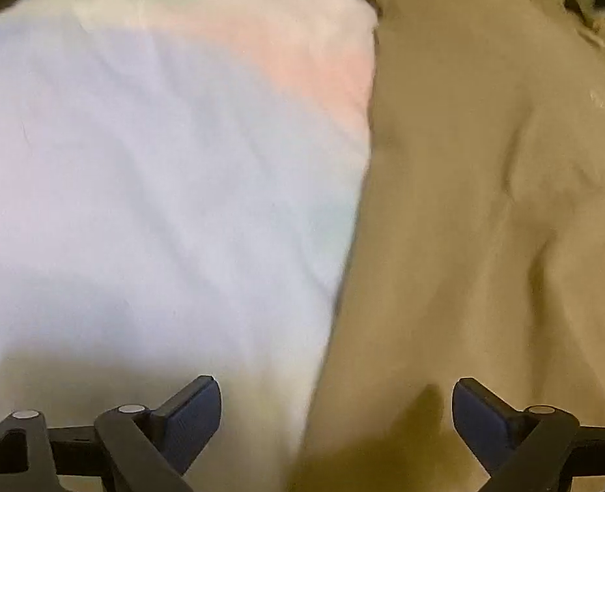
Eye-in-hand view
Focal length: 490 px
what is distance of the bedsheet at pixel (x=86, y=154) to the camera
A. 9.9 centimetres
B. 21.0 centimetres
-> B.
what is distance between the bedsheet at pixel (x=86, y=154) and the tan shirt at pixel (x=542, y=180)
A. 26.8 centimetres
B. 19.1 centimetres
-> A.
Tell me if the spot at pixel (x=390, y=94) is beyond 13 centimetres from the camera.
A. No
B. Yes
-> B.
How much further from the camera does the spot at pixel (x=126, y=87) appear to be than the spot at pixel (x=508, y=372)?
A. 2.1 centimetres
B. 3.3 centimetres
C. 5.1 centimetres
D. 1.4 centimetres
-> B.
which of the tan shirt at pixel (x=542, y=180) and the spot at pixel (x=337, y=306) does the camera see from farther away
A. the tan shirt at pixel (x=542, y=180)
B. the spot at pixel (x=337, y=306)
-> A.
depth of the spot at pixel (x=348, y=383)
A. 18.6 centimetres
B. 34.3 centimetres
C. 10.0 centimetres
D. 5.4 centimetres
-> A.
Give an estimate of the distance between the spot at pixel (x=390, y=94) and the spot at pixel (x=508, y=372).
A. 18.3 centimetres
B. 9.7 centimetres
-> A.
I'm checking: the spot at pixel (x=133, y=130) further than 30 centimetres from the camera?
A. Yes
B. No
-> B.
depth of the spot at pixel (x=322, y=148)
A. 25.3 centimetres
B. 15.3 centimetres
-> A.
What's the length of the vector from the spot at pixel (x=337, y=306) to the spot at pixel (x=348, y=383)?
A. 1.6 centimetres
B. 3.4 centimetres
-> B.
